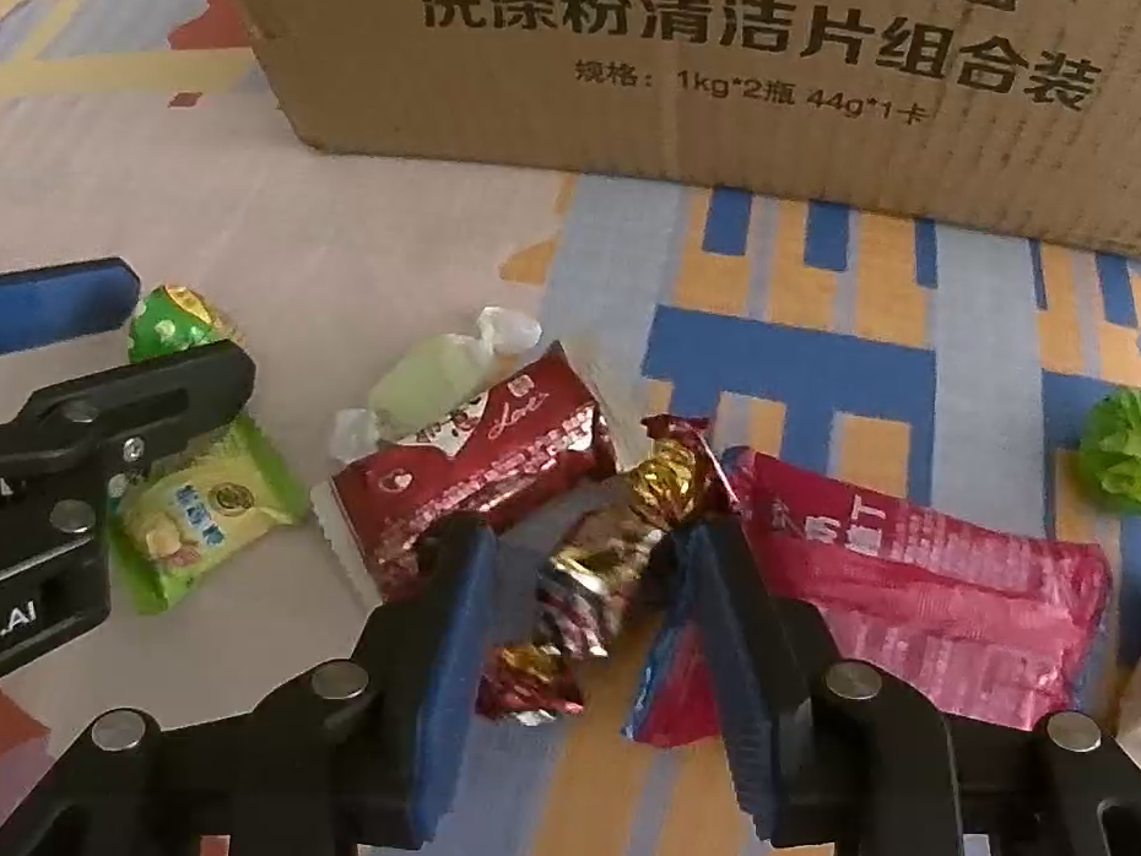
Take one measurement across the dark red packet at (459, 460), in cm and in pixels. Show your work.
Physical size ≈ 2.2 cm
Edges: (437, 422), (500, 530)
Size in the image = √((500 − 437)² + (530 − 422)²) = 125 px
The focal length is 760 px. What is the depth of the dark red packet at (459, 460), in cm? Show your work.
Distance from the camera = focal length × physical size / size in the image = 760 × 2.2 / 125 = 13.4 cm
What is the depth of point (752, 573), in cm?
9.5
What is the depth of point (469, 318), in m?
0.163
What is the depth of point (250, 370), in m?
0.149
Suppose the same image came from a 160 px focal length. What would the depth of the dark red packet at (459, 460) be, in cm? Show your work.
Distance from the camera = focal length × physical size / size in the image = 160 × 2.2 / 125 = 2.8 cm
